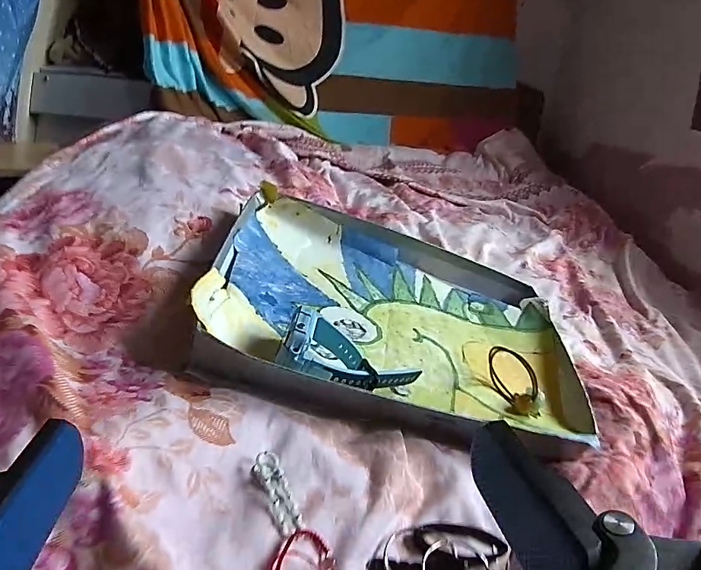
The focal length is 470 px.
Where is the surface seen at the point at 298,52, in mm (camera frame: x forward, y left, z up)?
(1514, 161, 827)

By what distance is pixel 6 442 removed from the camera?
0.187 m

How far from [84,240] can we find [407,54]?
1564 millimetres

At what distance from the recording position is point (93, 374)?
279mm

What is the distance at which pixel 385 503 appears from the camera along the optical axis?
26.5cm

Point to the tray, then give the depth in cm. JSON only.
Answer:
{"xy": [393, 408], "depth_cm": 32.1}

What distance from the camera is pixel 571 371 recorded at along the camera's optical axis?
0.439m

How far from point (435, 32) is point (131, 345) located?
1.728 metres

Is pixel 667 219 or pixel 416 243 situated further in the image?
pixel 667 219

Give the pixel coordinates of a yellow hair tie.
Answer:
(510, 370)

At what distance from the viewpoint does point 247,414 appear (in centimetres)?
29.1

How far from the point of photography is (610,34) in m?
1.520

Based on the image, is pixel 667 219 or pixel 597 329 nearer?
pixel 597 329

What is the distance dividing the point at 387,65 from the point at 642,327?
4.282ft

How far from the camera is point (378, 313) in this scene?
0.449m

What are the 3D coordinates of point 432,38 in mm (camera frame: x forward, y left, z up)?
(1621, -349, 945)

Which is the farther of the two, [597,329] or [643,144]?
[643,144]

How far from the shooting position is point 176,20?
44.74 inches

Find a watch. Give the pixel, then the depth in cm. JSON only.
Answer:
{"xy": [335, 344], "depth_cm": 36.0}

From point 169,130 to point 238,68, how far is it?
2.689 ft
